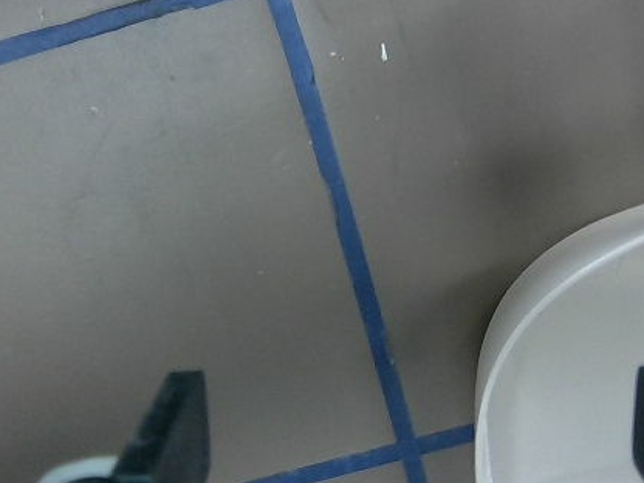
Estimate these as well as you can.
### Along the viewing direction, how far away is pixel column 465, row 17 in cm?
32.1

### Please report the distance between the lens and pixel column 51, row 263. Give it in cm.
35.7

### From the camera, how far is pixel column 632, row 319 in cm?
34.5

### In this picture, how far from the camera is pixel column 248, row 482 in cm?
37.9

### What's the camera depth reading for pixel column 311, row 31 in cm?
32.5

